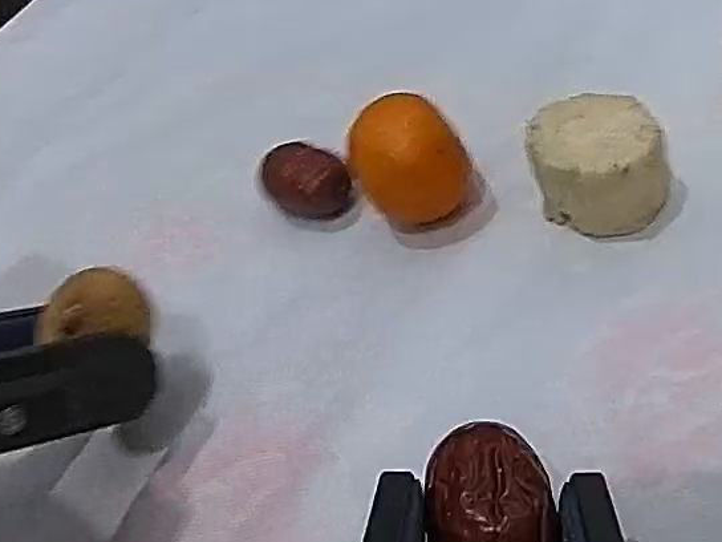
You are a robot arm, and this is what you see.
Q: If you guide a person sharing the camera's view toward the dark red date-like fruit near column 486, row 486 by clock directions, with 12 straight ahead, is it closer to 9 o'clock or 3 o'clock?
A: 3 o'clock
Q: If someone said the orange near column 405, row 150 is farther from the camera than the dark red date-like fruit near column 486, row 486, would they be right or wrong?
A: Right
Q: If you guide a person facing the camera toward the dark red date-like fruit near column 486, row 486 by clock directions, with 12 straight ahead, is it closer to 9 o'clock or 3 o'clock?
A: 9 o'clock
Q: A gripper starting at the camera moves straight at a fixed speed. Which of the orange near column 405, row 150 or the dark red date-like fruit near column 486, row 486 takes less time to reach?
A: The dark red date-like fruit
